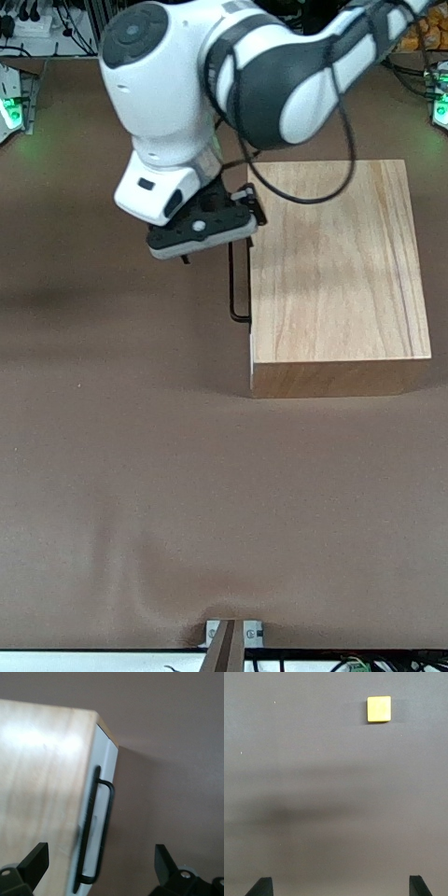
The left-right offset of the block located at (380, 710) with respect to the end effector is 6 cm to the right.
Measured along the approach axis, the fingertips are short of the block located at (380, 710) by 36 cm.
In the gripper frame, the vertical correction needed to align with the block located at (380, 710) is 20 cm up.
